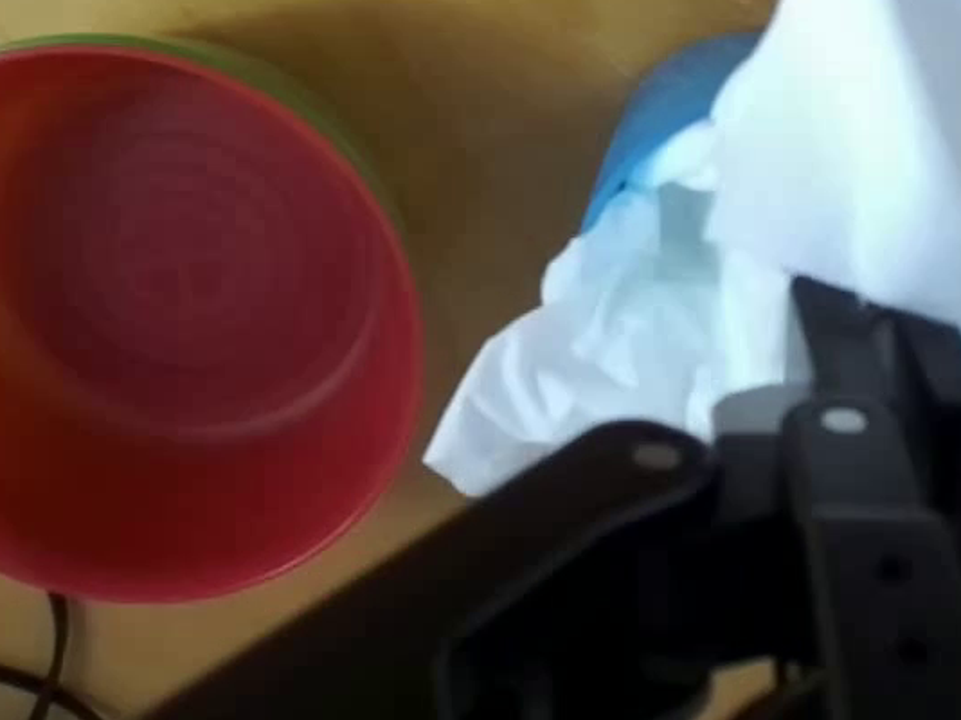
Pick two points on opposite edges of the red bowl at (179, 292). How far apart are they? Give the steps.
True size ≈ 11.5 cm
Opposite edges: (107, 45), (107, 602)
Size in pixels = 602 - 45 = 557 px
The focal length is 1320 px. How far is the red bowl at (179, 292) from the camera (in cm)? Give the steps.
Depth = focal length × true size / size in pixels = 1320 × 11.5 / 557 = 27.3 cm
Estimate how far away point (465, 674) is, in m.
0.094
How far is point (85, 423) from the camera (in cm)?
30.3
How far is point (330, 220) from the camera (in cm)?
29.3
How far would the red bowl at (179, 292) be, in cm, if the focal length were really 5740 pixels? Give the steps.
Depth = focal length × true size / size in pixels = 5740 × 11.5 / 557 = 118.5 cm
